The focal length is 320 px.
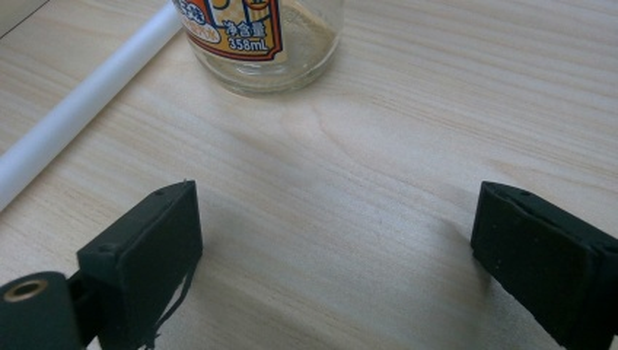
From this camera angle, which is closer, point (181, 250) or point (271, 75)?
point (181, 250)

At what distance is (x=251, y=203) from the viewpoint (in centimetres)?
10.7

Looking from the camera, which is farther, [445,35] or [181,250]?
[445,35]

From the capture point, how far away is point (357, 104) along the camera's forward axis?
127 mm

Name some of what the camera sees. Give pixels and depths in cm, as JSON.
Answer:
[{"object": "white tube", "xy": [79, 102], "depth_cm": 12.1}]

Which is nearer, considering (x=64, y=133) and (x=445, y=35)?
(x=64, y=133)

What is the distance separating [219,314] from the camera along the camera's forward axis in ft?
0.296

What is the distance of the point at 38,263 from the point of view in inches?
3.83

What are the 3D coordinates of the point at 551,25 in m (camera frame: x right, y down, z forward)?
(0.116, -0.071, 0.150)

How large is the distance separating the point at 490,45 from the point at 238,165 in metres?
0.124

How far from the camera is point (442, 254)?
0.322 feet

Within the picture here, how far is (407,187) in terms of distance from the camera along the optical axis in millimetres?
109

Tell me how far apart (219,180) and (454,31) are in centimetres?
12.7

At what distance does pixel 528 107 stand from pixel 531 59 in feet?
0.096

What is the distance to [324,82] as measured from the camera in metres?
0.132

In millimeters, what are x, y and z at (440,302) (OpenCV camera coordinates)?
(39, 37, 92)

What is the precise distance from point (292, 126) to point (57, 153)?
8.6 centimetres

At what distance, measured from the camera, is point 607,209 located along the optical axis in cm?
10.5
